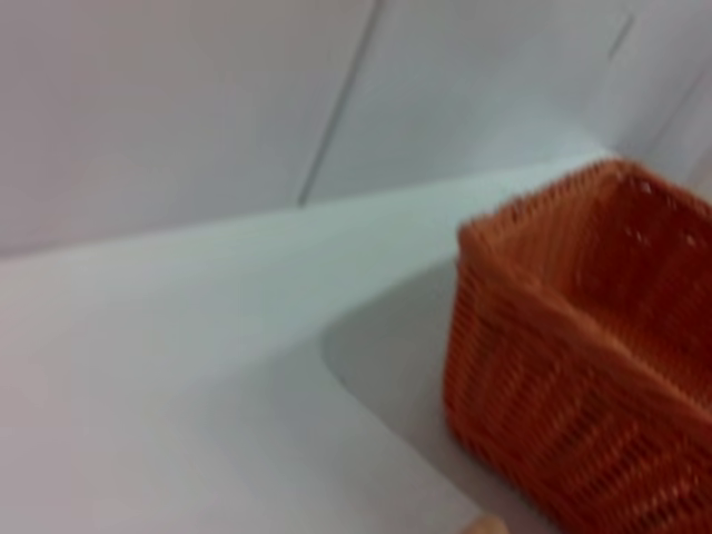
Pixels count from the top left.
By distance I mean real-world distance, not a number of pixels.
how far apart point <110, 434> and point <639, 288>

Around 37.1 centimetres.

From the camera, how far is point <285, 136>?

Close to 39.2 centimetres.

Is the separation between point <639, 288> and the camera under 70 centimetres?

yes

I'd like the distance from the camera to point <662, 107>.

It's roughly 91.5 centimetres from the lens.

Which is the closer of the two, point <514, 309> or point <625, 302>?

That's point <514, 309>.

